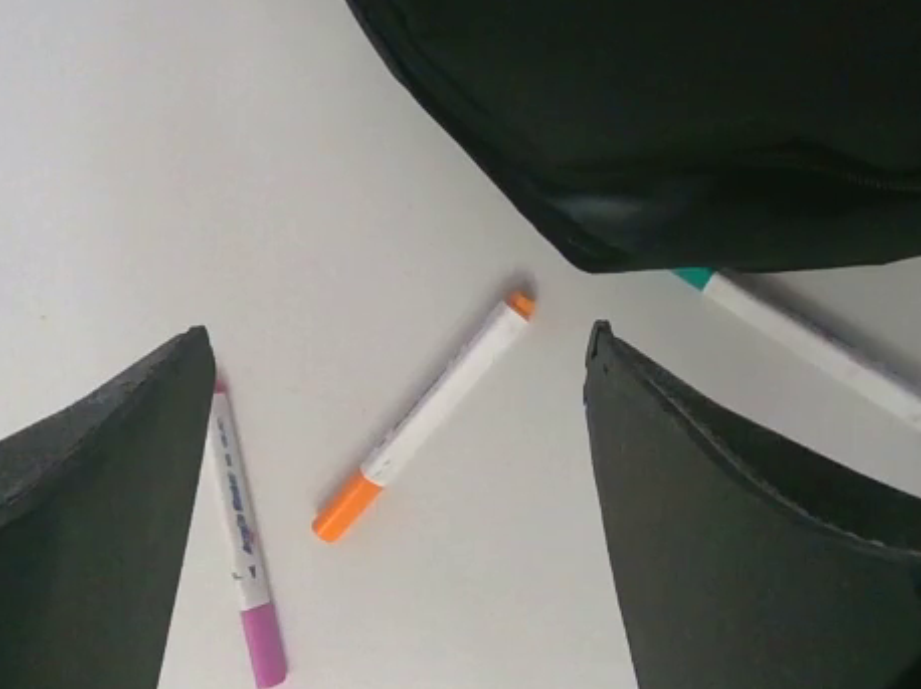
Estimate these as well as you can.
If the pink marker seen at [236, 523] were nudged toward the picture's centre line, which way would it travel, right or left? Format: JSON

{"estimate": "right"}

To put a marker next to the teal marker seen at [897, 396] on the side farthest from the pink marker seen at [236, 523], should it go on the left or right of the teal marker seen at [897, 396] in the photo? Format: JSON

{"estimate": "right"}

After a left-right flip of the image, is the orange marker seen at [407, 436] to the left or right of the teal marker seen at [897, 396]? Format: JSON

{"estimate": "right"}

Working up from the photo's lower edge, would the pink marker seen at [236, 523] be met sooner than the teal marker seen at [897, 396]? Format: JSON

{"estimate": "yes"}

